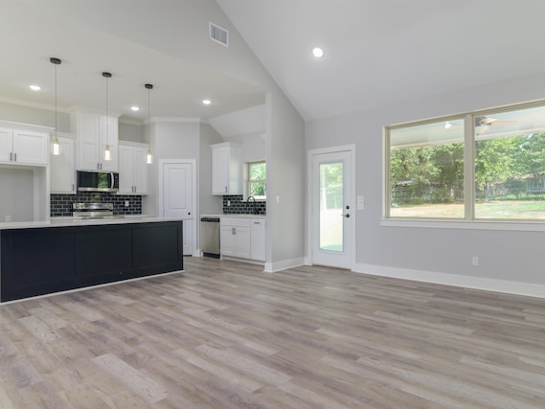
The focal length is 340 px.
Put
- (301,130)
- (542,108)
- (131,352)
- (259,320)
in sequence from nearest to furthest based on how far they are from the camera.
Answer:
(131,352)
(259,320)
(542,108)
(301,130)

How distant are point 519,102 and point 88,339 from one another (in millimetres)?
5430

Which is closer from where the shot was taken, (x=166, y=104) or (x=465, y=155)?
(x=465, y=155)

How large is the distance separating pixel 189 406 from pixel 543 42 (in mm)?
4940

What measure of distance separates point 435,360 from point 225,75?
4.41 metres

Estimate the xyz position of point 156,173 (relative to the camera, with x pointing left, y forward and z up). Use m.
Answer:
(2.52, 7.49, 0.67)

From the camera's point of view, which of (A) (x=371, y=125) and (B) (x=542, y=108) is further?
(A) (x=371, y=125)

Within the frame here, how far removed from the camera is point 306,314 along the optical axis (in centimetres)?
356

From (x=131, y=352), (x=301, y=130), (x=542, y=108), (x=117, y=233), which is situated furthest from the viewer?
(x=301, y=130)

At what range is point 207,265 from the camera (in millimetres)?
6447

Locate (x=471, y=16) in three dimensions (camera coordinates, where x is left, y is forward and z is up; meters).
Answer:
(-2.24, 3.75, 2.11)

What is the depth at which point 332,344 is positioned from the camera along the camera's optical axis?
2.79 meters

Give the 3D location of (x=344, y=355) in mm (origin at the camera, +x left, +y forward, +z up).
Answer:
(-551, 2581, -1156)

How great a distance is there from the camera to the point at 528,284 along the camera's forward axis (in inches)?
161

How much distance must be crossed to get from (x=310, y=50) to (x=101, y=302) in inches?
173

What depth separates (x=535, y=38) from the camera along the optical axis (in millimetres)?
3710

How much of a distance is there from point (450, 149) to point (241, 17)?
3598 mm

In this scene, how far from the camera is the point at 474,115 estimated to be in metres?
4.60

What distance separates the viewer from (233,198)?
7980 mm

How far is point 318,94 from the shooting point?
5727 millimetres

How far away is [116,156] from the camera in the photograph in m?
6.95

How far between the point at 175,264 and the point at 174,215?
6.62ft
